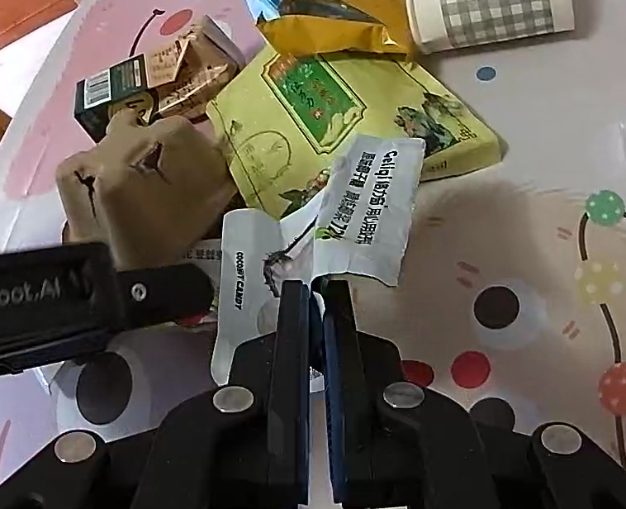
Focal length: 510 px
Q: Which of point (476, 414) and the white coconut candy wrapper @ (353, 226) is at the front, depth-wise?
1. point (476, 414) 2. the white coconut candy wrapper @ (353, 226)
A: 2.
Q: From where this photo was taken, how far away is point (348, 334)?
1. 4.2 in 2. 2.3 in
A: 1.
Q: What's farther from the viewpoint: point (289, 325) or point (584, 102)?
1. point (289, 325) 2. point (584, 102)
A: 2.
Q: is point (191, 457) nearer to camera compared to point (35, 147)
1. No 2. Yes
A: 2.
Q: Where along the depth axis is point (268, 361), counting from the camera?
1. 6.8 in 2. 4.0 in 3. 11.7 in 4. 2.3 in
A: 2.
